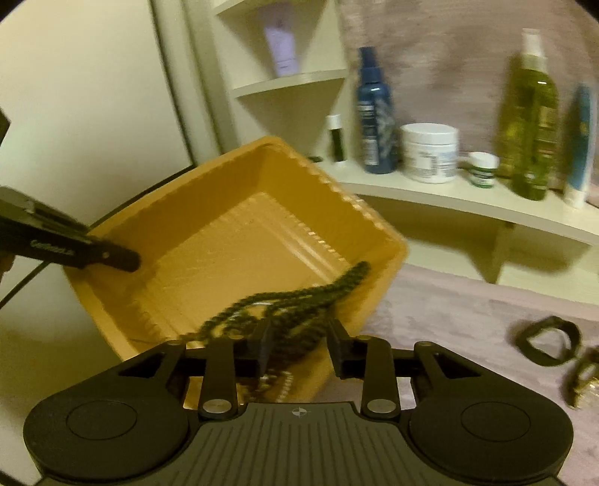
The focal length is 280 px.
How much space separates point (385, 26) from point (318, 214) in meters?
0.254

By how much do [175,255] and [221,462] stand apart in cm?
25.8

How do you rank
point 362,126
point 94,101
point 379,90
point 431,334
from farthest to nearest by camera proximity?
point 94,101 > point 362,126 > point 379,90 > point 431,334

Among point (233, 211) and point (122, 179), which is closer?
point (233, 211)

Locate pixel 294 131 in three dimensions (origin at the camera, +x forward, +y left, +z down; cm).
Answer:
(42.3, 0.5, -20.1)

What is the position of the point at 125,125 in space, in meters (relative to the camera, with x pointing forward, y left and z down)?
(0.403, 0.314, -0.239)

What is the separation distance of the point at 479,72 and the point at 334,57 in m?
0.192

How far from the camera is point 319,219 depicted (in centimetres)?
33.3

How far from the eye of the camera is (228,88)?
0.322m

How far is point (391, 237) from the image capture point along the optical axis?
0.298 meters

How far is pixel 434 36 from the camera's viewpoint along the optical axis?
21.2 centimetres

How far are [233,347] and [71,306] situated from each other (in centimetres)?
52.2

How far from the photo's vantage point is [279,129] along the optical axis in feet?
1.348

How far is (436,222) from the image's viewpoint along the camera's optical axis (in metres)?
0.366

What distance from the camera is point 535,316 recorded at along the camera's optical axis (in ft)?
0.700

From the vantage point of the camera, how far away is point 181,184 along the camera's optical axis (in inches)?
9.53

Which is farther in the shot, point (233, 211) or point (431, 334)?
point (233, 211)

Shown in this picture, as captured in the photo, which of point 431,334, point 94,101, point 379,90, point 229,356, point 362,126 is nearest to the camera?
point 229,356

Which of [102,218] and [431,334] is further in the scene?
[102,218]

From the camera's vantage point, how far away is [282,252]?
31.7cm

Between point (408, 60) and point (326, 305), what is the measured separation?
0.294m

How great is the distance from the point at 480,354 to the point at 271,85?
360 millimetres

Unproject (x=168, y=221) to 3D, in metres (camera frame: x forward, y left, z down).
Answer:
(0.248, 0.123, -0.032)
